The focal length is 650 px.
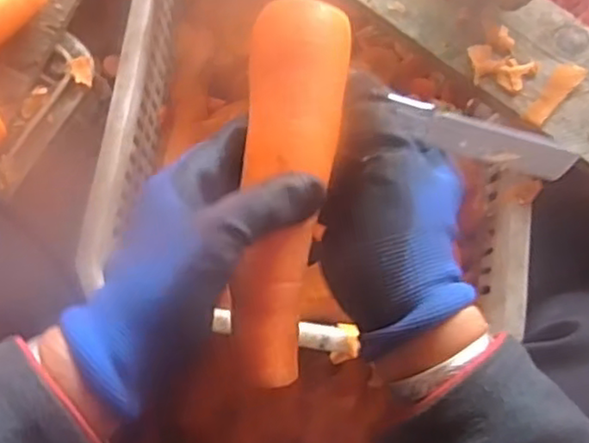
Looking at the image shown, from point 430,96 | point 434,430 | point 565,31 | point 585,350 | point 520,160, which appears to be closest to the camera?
point 434,430

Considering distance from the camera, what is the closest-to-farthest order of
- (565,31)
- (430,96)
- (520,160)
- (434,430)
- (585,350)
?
(434,430) < (520,160) < (585,350) < (565,31) < (430,96)

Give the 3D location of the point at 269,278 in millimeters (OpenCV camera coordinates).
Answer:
(-13, 29, 335)

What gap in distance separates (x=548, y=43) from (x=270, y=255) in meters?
0.336

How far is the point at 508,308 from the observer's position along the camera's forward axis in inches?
20.40

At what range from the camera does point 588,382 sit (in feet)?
1.281

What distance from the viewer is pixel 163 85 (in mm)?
631

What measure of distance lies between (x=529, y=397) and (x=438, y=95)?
0.395 metres

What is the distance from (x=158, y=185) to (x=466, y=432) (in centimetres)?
18.4

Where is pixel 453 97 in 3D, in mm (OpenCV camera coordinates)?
(157, -124, 641)

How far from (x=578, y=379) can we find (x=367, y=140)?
191mm

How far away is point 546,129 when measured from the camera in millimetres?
516

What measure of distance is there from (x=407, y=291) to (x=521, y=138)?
11.6 cm

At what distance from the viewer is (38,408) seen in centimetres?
27.0

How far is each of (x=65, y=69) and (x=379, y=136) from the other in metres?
0.317

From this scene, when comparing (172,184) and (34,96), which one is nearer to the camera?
(172,184)

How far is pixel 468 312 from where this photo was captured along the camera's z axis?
32.8 cm

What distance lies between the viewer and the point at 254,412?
2.386 feet

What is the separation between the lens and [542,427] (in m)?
0.308

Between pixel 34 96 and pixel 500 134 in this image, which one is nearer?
pixel 500 134

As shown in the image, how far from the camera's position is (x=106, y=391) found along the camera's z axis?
11.34 inches

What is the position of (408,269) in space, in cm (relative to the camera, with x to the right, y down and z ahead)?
(5.6, 2.3, 32.3)

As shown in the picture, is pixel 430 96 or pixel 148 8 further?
pixel 430 96
